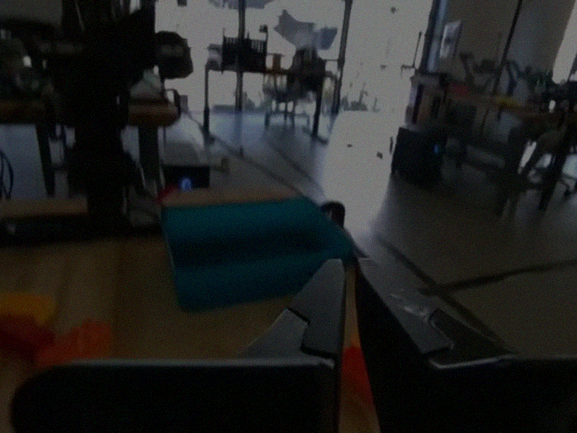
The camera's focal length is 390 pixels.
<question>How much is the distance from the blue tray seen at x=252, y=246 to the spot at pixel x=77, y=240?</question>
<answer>It comes to 0.28 metres.</answer>
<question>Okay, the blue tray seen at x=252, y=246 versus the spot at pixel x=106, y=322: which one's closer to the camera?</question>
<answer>The spot at pixel x=106, y=322 is closer to the camera.</answer>
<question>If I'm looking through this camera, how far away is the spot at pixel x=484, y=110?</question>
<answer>It's about 3.22 metres away.</answer>
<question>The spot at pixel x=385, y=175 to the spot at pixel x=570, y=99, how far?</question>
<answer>Best guess: 1.58 metres.</answer>
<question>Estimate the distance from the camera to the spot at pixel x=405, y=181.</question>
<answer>Looks like 3.50 metres.</answer>
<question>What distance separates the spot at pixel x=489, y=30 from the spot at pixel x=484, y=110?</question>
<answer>Straight line: 0.86 metres.</answer>
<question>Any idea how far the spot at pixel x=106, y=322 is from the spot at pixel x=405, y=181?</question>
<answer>Close to 3.31 metres.</answer>
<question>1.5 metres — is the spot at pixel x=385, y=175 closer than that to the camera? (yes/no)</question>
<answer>No.</answer>
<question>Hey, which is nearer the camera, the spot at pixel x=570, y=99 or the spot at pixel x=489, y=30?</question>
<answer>The spot at pixel x=570, y=99 is the nearer one.</answer>
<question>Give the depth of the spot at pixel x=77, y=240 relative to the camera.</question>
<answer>I'd estimate 0.65 metres.</answer>
